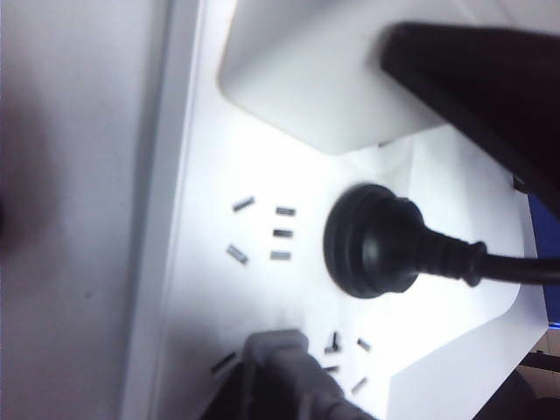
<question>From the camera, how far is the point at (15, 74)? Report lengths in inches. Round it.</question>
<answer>4 inches</answer>
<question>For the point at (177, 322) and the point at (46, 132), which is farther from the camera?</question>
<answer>The point at (46, 132)</answer>
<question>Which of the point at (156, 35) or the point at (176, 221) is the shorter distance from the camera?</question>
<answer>The point at (176, 221)</answer>
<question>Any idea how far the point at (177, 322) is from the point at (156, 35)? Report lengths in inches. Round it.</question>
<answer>3 inches</answer>
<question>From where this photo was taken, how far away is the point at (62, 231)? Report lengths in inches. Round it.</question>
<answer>4 inches</answer>
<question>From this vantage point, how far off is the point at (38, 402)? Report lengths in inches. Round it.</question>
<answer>4 inches</answer>
